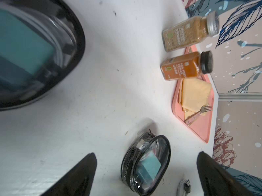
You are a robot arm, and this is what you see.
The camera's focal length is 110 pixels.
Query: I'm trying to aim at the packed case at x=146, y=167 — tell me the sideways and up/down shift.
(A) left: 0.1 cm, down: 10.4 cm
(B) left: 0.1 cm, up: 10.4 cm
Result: (A)
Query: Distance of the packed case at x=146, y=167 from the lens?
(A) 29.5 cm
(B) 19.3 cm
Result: (B)
